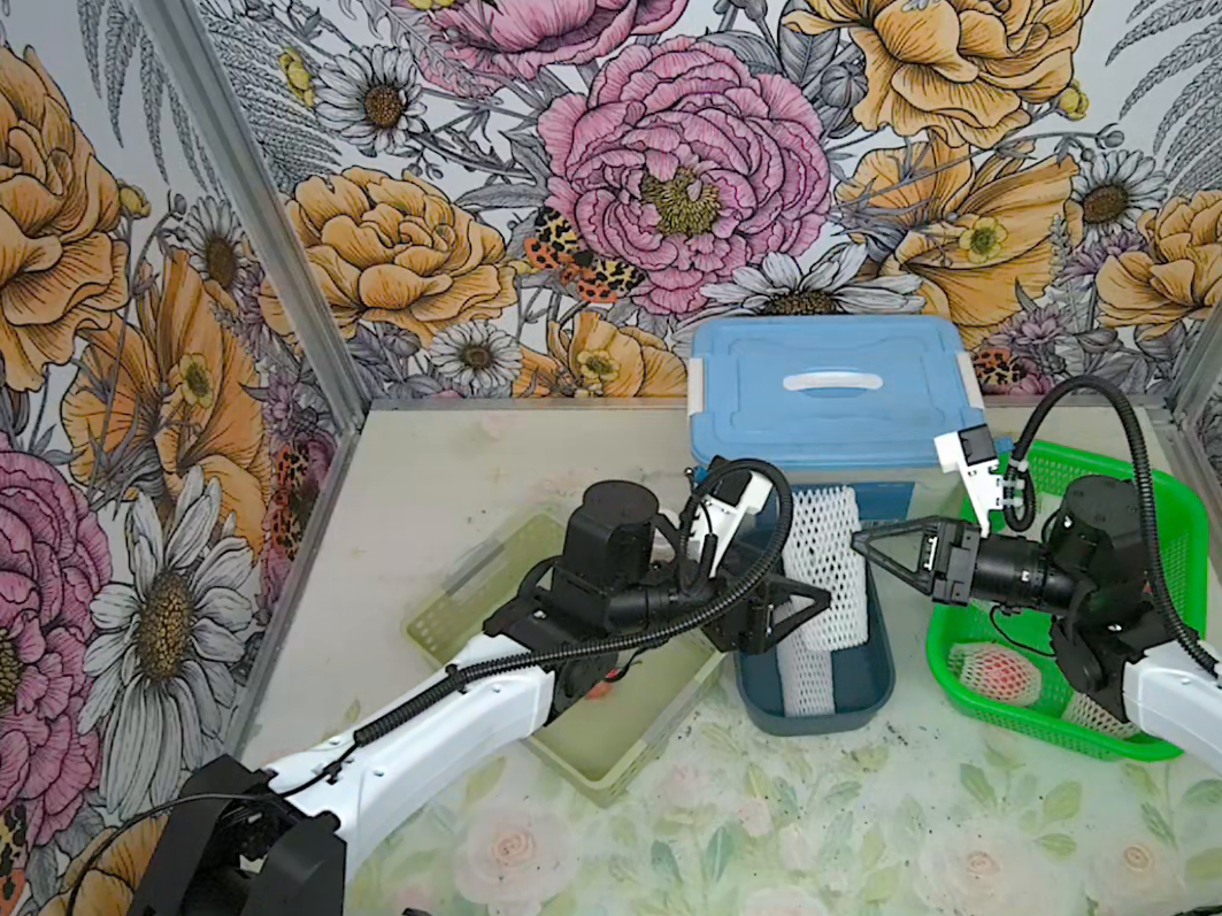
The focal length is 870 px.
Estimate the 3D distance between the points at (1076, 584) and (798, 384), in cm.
42.7
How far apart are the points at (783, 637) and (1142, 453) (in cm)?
30.2
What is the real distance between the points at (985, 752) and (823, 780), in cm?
17.5
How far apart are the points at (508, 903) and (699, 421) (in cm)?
51.9
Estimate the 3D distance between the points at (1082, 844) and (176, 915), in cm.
76.0
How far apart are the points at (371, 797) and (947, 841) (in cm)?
59.3
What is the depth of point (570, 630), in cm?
62.0
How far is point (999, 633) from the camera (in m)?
0.73
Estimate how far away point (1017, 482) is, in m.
0.72
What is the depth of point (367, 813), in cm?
45.8
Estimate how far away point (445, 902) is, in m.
0.82
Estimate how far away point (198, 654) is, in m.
0.92
